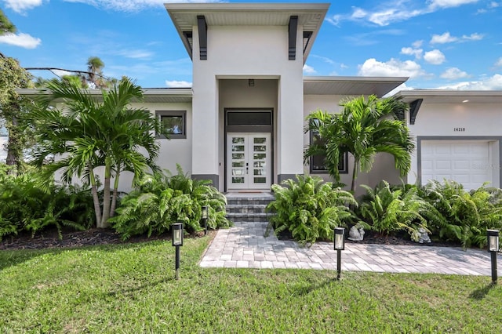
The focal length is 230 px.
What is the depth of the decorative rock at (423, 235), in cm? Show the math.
Opposite edges: (422, 227), (422, 243)
Physical size ≈ 31.7 cm
Size in pixels = 243 - 227 = 16 px
Distance from the camera = focal length · physical size / size in pixels = 230 · 31.7 / 16 = 455.7 cm
